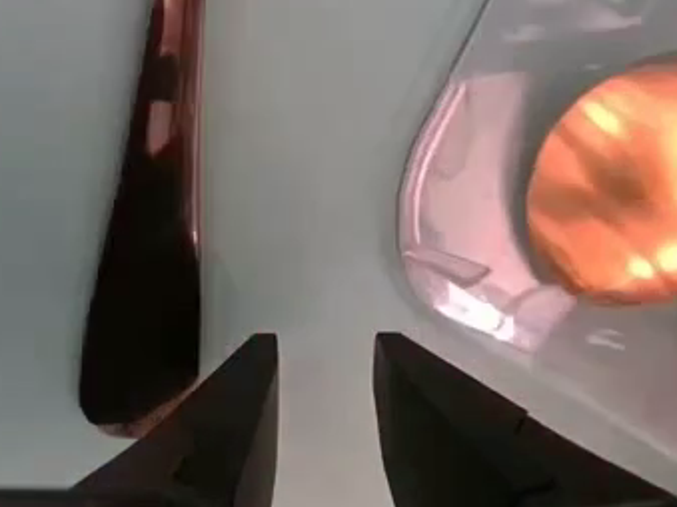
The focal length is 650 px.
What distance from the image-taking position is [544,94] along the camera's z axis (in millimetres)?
144

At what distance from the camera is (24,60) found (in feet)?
0.297

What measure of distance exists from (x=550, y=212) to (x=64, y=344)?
0.342ft

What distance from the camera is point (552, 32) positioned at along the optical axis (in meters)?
0.143

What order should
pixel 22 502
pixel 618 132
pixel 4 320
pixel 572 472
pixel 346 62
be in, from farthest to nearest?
1. pixel 618 132
2. pixel 346 62
3. pixel 4 320
4. pixel 572 472
5. pixel 22 502

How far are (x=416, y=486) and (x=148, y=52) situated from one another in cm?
7.5

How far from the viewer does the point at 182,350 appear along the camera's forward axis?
11.3cm

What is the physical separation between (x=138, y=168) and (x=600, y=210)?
0.101 meters

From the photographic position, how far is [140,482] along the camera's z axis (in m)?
0.057

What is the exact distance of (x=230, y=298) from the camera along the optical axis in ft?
0.381

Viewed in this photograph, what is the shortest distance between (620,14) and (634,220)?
0.151ft

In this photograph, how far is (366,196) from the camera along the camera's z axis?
0.128 m

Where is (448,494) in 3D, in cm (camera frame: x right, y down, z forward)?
(1.2, 2.7, 7.6)

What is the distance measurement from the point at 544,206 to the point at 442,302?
0.031 metres

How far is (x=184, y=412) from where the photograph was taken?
0.240ft

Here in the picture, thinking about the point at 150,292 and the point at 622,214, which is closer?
the point at 150,292

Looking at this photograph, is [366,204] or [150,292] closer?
[150,292]

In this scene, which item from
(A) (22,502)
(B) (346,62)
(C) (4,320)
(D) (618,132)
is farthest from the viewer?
(D) (618,132)

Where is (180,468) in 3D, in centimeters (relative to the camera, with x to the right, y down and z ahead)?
(-1.5, 2.1, 6.1)

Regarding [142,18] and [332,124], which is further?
[332,124]

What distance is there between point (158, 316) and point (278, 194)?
3.0 cm

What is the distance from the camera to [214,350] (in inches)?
4.58

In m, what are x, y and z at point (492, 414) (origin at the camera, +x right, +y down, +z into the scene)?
(0.017, 0.019, 0.077)
